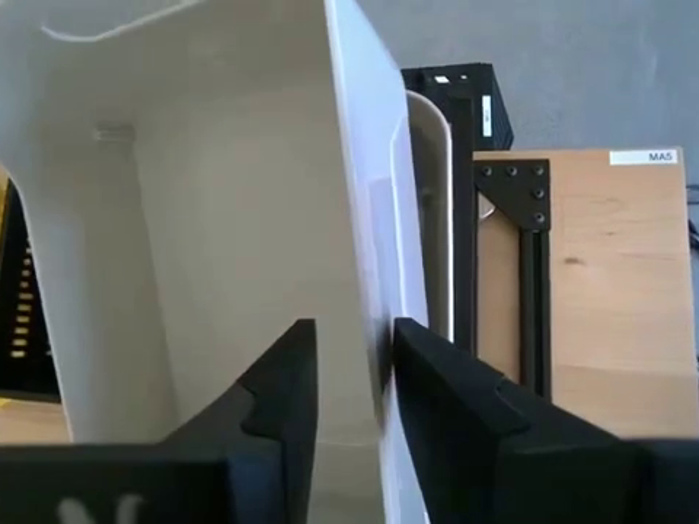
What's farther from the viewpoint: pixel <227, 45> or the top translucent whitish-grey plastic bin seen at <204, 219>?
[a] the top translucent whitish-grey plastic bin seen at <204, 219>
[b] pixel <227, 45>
[a]

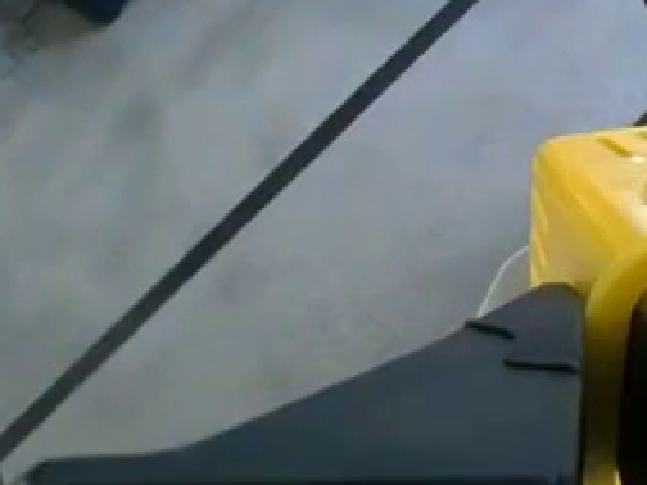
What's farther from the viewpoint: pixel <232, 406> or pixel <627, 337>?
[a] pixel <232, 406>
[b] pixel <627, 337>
[a]

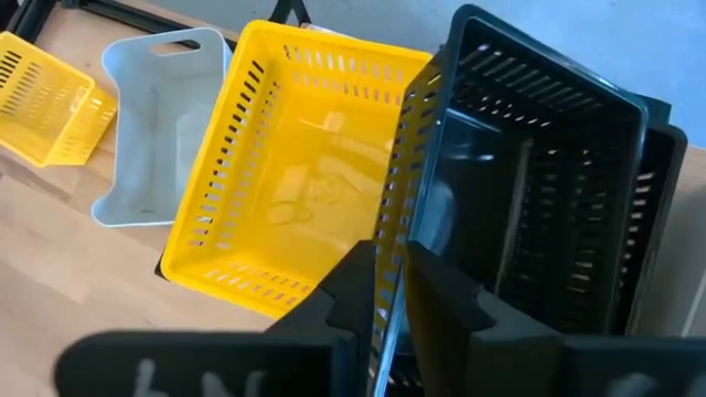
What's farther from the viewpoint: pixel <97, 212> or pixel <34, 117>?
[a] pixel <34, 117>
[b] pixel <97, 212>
[a]

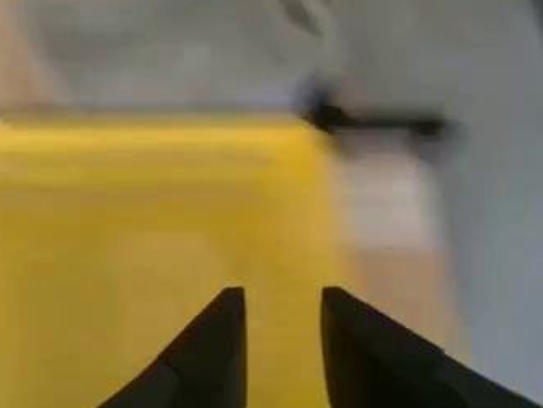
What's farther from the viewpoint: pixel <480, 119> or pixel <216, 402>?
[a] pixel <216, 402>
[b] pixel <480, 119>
[b]

